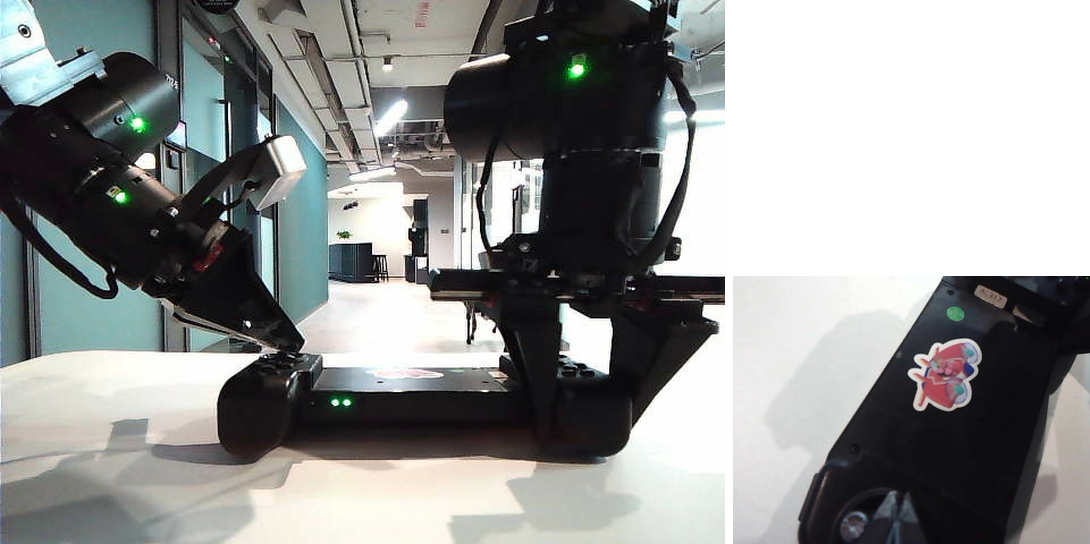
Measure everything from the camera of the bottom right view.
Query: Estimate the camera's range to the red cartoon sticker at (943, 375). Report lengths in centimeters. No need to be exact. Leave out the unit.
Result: 15
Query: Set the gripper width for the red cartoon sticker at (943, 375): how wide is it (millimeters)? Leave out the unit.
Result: 33
